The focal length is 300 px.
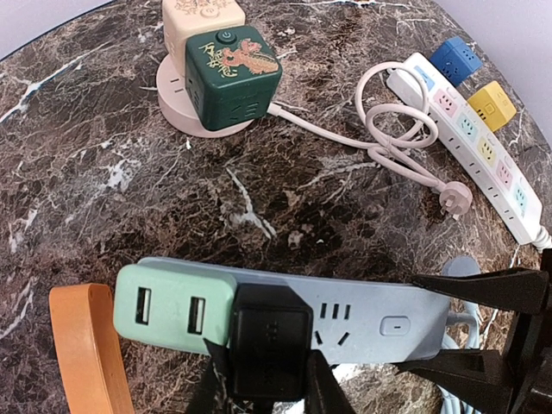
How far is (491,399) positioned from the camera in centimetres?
9.6

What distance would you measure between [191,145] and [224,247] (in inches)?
3.69

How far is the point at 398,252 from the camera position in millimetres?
266

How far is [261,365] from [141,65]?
0.972 ft

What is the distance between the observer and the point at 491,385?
98 mm

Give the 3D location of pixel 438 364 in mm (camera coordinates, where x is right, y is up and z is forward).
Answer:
(95, -87, 131)

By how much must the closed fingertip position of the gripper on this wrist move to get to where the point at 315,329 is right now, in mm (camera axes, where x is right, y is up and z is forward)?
(20, -4, 43)

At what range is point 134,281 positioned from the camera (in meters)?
0.094

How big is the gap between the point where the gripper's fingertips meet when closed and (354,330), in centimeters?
6.1

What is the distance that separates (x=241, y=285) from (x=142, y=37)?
1.006ft

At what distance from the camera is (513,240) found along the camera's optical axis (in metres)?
0.314

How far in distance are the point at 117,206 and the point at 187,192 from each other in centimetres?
6.0

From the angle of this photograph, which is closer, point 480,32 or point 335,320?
point 335,320

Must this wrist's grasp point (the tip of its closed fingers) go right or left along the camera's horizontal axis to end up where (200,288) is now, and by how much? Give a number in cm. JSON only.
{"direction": "left", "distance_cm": 2.6}

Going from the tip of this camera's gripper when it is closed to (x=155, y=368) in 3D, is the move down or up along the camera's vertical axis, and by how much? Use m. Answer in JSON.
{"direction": "down", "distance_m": 0.068}

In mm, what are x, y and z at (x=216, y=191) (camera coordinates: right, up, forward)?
(-43, 14, 244)

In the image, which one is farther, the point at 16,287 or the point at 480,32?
the point at 480,32

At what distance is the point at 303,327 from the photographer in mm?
88

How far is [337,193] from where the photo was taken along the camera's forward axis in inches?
10.57

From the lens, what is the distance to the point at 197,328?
0.095 m

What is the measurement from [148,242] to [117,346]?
0.085 meters

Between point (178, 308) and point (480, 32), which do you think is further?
point (480, 32)

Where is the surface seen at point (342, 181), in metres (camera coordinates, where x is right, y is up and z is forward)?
(0.070, 0.025, 0.273)

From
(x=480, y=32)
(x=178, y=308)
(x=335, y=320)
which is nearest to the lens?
(x=178, y=308)

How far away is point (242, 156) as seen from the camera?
0.258 meters

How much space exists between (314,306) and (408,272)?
17.0 cm

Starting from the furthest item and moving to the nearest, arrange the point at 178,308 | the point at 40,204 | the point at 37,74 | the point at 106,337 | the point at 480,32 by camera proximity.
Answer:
the point at 480,32, the point at 37,74, the point at 40,204, the point at 106,337, the point at 178,308
